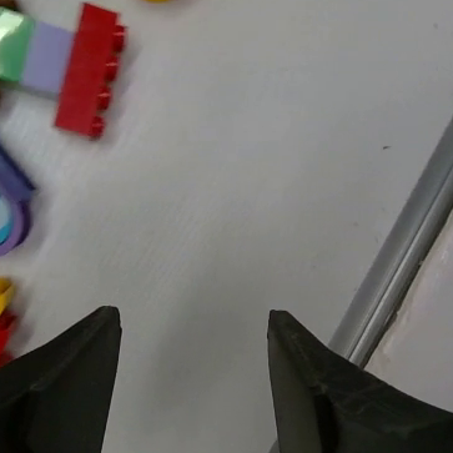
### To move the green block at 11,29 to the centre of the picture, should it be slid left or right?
Right.

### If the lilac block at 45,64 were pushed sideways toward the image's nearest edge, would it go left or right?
Left.

